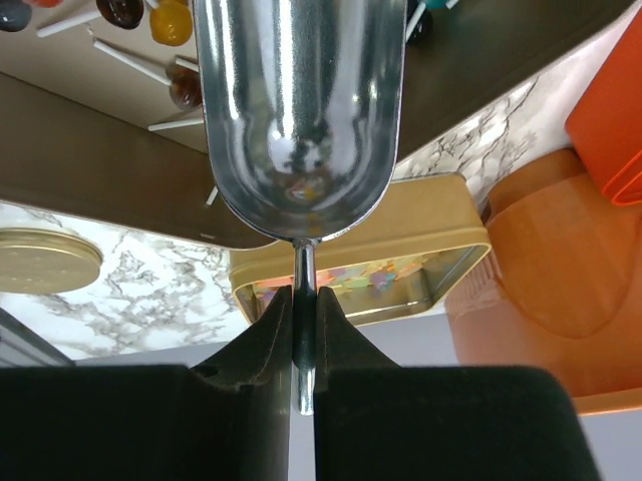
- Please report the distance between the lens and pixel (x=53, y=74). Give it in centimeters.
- approximately 15.3 cm
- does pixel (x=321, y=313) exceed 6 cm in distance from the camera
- yes
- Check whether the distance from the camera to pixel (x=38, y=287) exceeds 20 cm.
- yes
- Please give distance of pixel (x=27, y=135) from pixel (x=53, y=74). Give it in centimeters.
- approximately 2.8 cm
